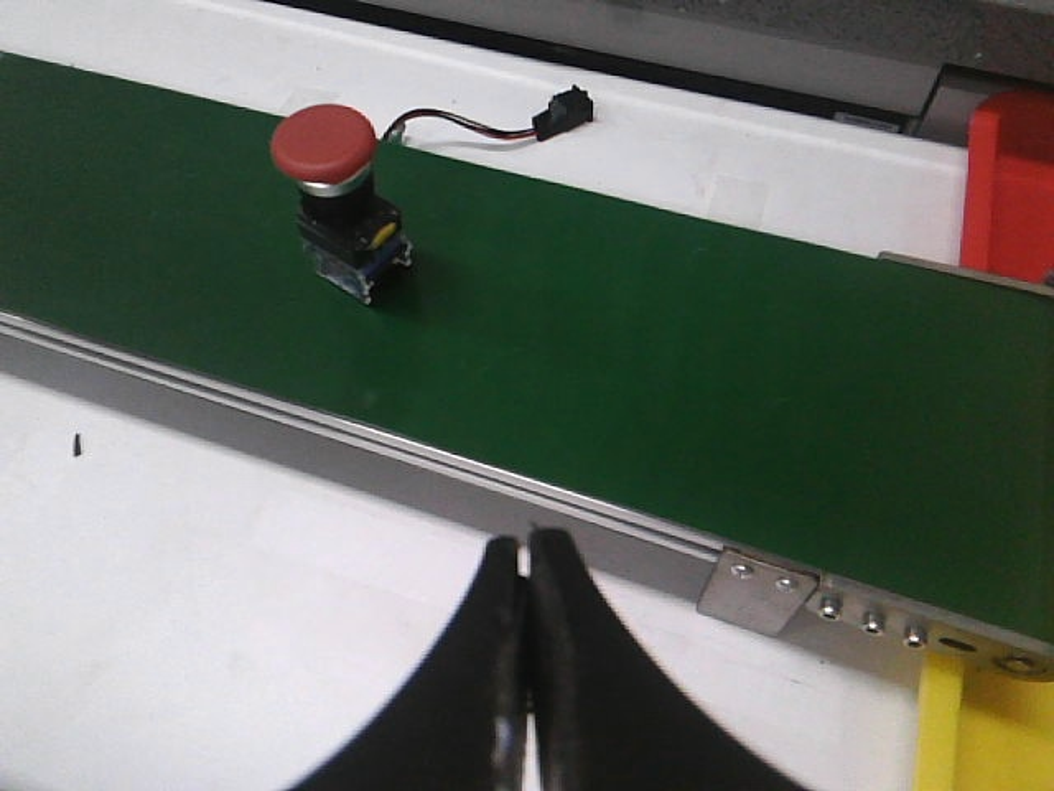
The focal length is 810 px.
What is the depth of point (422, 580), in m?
0.352
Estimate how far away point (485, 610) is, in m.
0.090
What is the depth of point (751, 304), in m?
0.341
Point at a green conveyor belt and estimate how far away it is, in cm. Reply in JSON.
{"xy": [832, 411], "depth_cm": 31.3}
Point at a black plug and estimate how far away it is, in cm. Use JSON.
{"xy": [568, 111], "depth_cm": 49.5}
